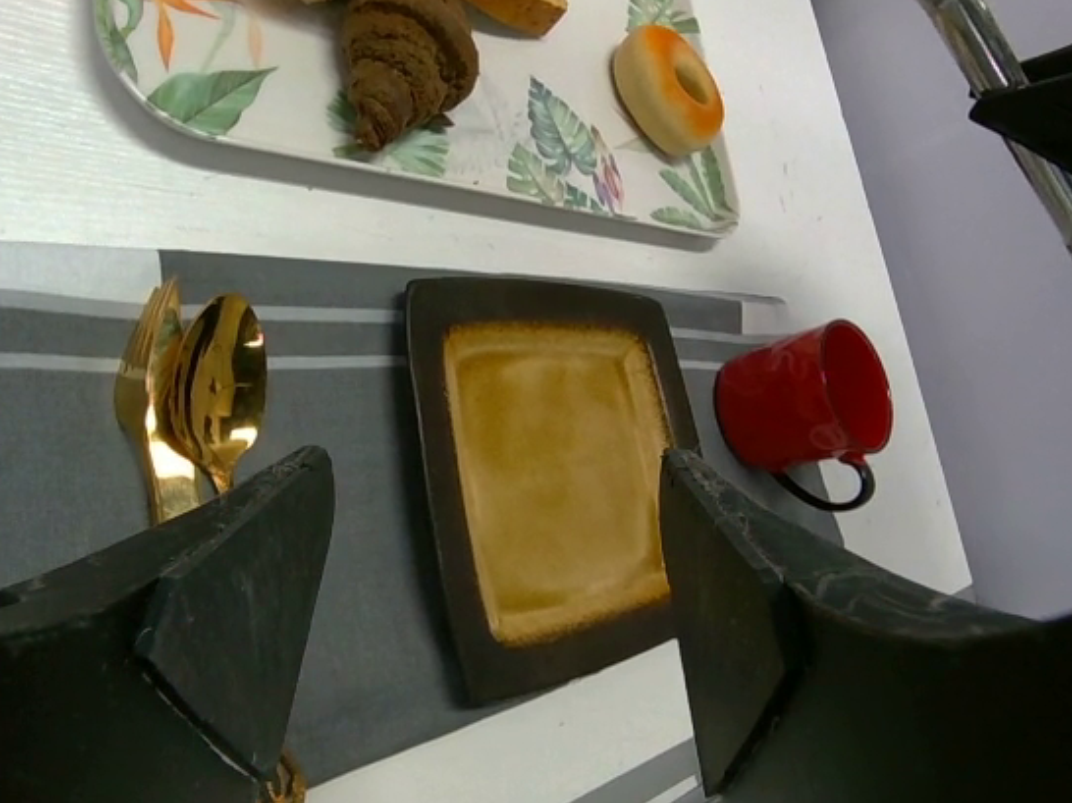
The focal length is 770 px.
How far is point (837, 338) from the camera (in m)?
0.507
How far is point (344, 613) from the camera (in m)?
0.320
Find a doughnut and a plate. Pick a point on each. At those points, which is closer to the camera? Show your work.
Doughnut: pixel (664, 85), depth ≈ 52.2 cm
Plate: pixel (550, 399), depth ≈ 42.2 cm
Depths: 42.2 < 52.2
Closer to the camera: plate
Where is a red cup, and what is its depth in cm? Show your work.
Pixel: (804, 399)
Opposite edges: (734, 455), (891, 397)
Size in the image = √((891 − 734)² + (455 − 397)²) = 167 px
True size ≈ 11.1 cm
Distance = focal length × true size ÷ size in the image = 770 × 11.1 ÷ 167 = 51.2 cm
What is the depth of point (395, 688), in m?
0.326
